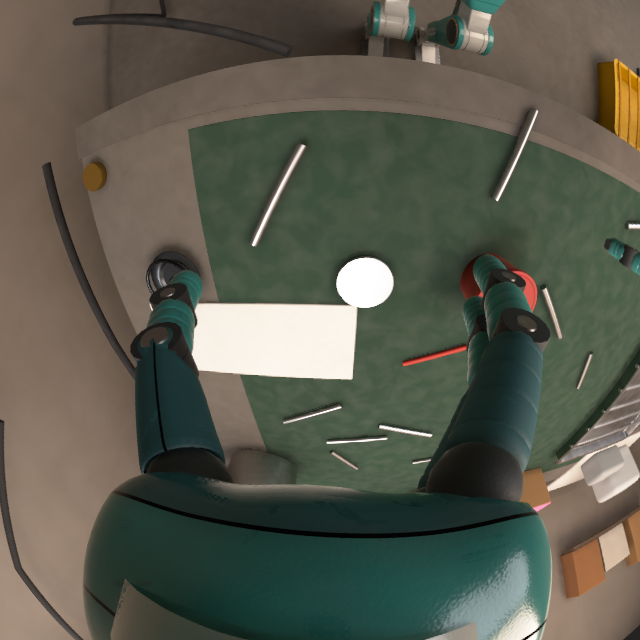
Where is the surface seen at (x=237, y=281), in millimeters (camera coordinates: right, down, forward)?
(-153, -71, 496)

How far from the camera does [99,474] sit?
0.88 metres

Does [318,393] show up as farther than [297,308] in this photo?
Yes

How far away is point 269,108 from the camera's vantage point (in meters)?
0.32

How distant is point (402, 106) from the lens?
30.3 centimetres

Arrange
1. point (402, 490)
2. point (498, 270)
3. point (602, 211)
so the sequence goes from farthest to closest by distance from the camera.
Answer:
point (402, 490) > point (602, 211) > point (498, 270)

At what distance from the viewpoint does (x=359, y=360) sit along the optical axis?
0.59m

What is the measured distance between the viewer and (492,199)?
364mm

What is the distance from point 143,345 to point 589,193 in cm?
66.5

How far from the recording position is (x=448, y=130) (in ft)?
1.03

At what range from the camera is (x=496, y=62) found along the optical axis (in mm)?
605

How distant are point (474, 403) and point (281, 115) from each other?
1.395 ft

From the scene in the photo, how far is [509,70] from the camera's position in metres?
0.61

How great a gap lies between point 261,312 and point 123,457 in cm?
131.0

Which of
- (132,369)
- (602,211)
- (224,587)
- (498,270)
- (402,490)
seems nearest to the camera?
(224,587)

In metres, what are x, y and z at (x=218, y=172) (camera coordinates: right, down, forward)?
(-0.161, -0.234, 0.378)

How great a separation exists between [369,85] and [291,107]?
4.59 inches

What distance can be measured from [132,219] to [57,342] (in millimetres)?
811

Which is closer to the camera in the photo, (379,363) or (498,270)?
(498,270)

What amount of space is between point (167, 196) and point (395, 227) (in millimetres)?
394

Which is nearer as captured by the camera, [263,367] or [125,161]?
[125,161]

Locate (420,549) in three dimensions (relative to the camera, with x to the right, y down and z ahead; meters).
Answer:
(0.012, 0.027, 0.023)

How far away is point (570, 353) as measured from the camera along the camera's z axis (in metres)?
0.54
